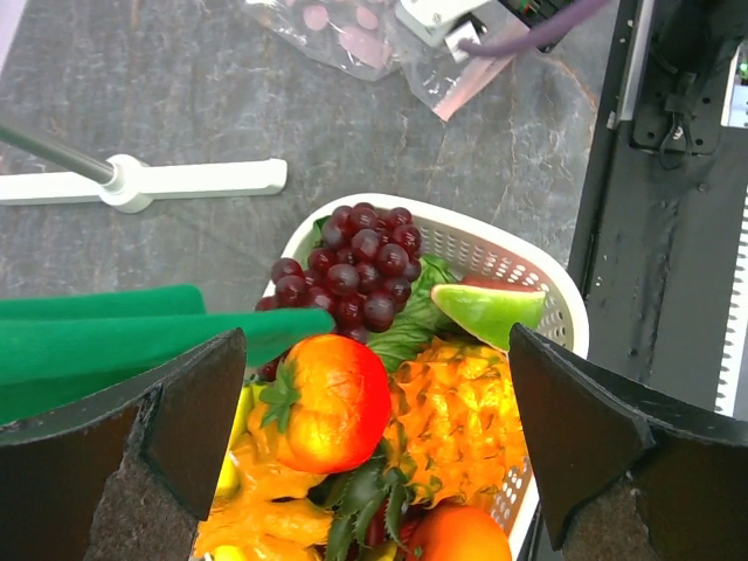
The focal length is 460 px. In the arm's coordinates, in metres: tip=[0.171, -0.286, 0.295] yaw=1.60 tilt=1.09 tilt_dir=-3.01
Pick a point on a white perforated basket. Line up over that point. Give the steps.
White perforated basket: pixel (473, 246)
Where the gripper would land: (426, 357)
Error right in the image: about 0.034 m
Error up in the image: about 0.088 m
Image right, in the arm's axes = (cos(yaw), sin(yaw)) = (cos(1.60), sin(1.60)) = (-0.029, 1.000)
Image up, in the arm's axes = (-sin(yaw), cos(yaw)) = (-1.000, -0.029)
Move = error right * image right + error up * image up = 0.034 * (-0.029, 1.000) + 0.088 * (-1.000, -0.029) = (-0.089, 0.031) m
New position = tip + move = (0.171, -0.286) + (-0.089, 0.031) = (0.082, -0.255) m
Length of the move = sqrt((-0.089)^2 + 0.031^2) = 0.094 m
Already lined up (within 0.02 m)? 0.094 >= 0.02, so no
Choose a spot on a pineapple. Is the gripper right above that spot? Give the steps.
Pineapple: pixel (452, 441)
Where the gripper would land: (426, 357)
Error right in the image: about 0.016 m
Error up in the image: about -0.048 m
Image right, in the arm's axes = (cos(yaw), sin(yaw)) = (cos(1.60), sin(1.60)) = (-0.029, 1.000)
Image up, in the arm's axes = (-sin(yaw), cos(yaw)) = (-1.000, -0.029)
Move = error right * image right + error up * image up = 0.016 * (-0.029, 1.000) + (-0.048) * (-1.000, -0.029) = (0.048, 0.017) m
New position = tip + move = (0.171, -0.286) + (0.048, 0.017) = (0.219, -0.269) m
Length of the move = sqrt(0.048^2 + 0.017^2) = 0.051 m
Lined up (within 0.02 m)? 0.051 >= 0.02, so no
